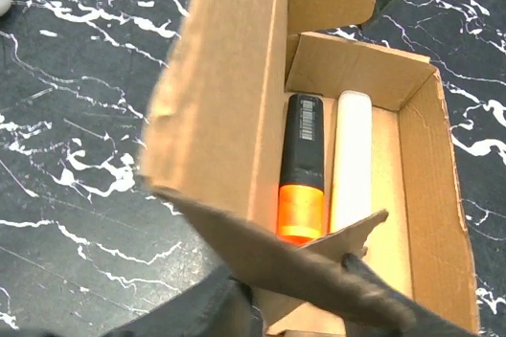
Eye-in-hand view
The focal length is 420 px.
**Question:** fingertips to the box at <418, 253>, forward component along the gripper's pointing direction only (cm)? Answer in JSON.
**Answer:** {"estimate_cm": 6.0}

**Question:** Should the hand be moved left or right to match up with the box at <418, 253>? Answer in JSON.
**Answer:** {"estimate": "right"}

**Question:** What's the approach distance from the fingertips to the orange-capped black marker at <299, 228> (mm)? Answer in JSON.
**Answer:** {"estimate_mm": 61}

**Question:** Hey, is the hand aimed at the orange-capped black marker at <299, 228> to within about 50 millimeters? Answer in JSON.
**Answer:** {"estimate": false}

